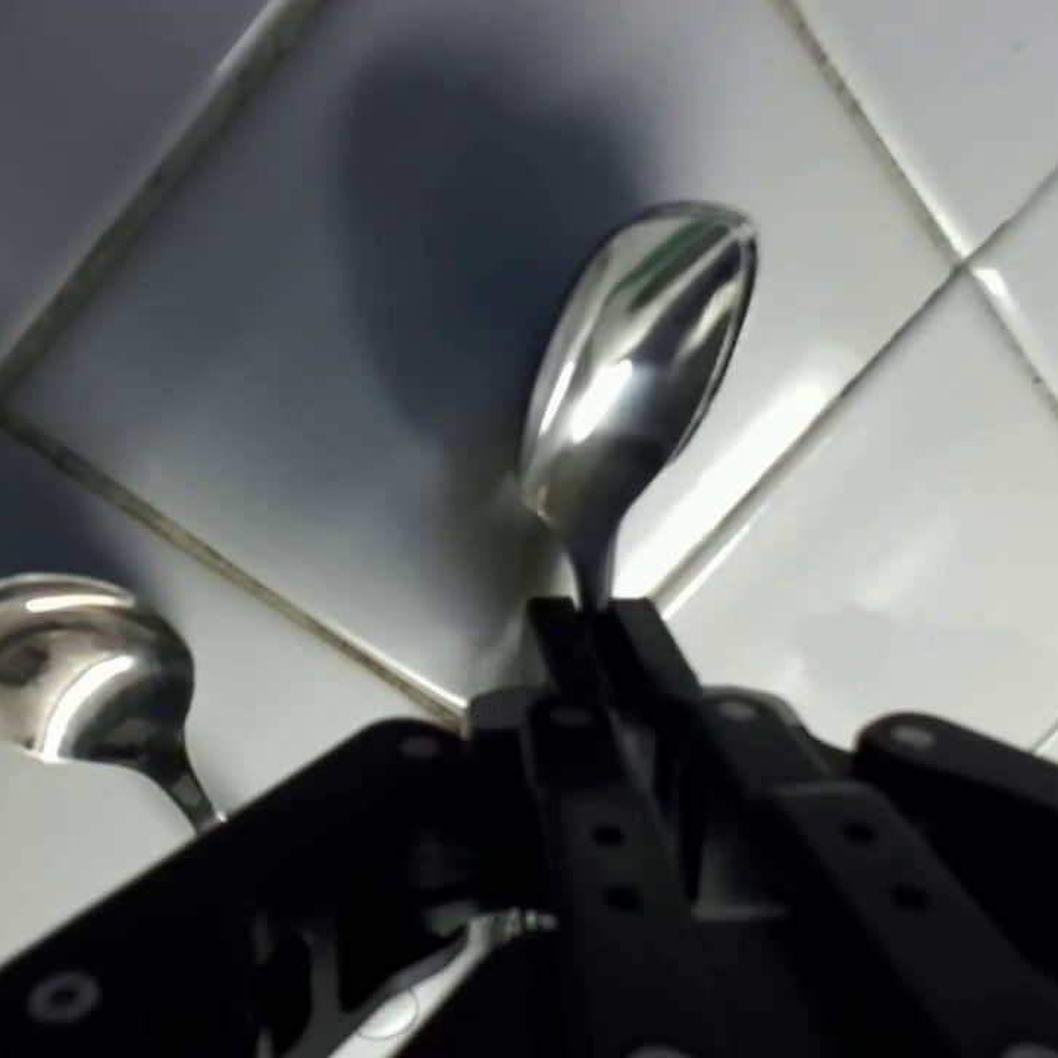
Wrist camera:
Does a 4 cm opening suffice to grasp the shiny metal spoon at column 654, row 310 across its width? yes
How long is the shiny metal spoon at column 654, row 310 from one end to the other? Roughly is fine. Probably 5 cm.
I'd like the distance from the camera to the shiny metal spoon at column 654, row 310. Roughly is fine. It's 15 cm away.
